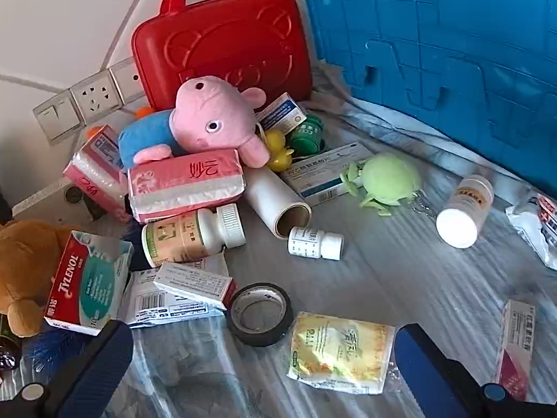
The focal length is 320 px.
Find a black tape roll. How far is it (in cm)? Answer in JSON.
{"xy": [257, 293], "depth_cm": 28.1}
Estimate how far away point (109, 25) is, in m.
0.459
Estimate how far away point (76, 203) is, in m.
0.414
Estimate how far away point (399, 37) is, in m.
0.298
